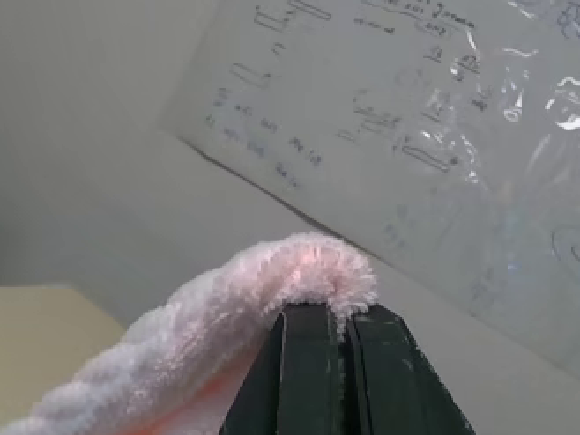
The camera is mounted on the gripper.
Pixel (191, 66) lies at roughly 1.52 m from the camera.
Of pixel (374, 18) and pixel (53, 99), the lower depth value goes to pixel (374, 18).
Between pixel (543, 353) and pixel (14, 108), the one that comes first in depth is pixel (543, 353).
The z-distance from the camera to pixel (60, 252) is 1.67 m.
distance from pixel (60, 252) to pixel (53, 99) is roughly 0.37 m
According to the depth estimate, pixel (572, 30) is 1.22 m from the camera.
